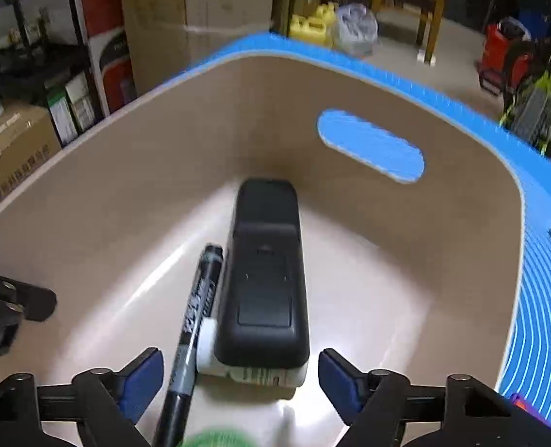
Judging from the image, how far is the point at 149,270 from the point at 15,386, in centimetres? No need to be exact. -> Looks like 18 cm.
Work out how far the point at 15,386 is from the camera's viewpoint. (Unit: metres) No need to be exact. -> Maybe 0.07 m.
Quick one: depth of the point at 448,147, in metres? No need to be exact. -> I'd estimate 0.21 m.
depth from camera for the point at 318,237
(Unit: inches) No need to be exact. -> It's roughly 11 in from the lens.
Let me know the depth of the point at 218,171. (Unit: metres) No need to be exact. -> Approximately 0.28 m.
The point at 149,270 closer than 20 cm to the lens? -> no
